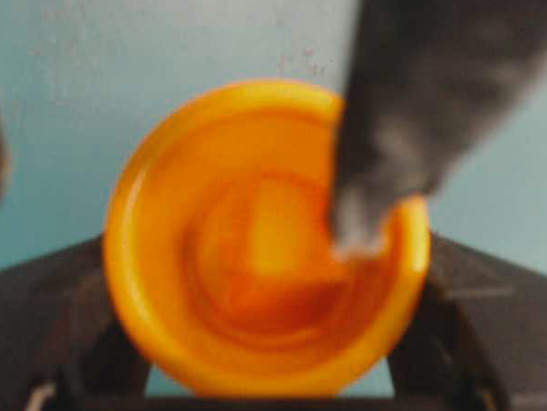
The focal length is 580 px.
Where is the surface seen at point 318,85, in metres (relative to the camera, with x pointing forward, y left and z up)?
(0.228, -0.018, 0.047)

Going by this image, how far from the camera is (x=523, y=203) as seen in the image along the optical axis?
0.22 metres

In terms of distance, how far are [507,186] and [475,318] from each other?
0.15 meters

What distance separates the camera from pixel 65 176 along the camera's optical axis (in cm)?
22.8

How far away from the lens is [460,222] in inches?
8.58

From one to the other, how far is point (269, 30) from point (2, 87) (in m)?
0.11

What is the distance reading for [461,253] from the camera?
106 mm

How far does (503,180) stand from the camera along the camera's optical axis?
219 mm

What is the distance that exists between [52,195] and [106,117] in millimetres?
37

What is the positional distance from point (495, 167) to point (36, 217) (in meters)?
0.18

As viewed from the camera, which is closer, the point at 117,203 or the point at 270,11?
the point at 117,203

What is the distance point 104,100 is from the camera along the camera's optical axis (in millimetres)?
231

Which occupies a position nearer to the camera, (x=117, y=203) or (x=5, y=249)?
(x=117, y=203)

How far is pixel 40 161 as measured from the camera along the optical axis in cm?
22.9

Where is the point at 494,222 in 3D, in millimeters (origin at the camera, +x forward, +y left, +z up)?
(217, -82, -6)

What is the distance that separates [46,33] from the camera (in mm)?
237

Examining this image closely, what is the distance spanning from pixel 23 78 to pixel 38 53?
0.039ft

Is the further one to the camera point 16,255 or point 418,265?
point 16,255

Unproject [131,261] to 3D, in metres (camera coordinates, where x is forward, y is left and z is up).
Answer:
(0.102, 0.025, -0.010)

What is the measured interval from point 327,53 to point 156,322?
15.7cm

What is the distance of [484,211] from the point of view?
218mm
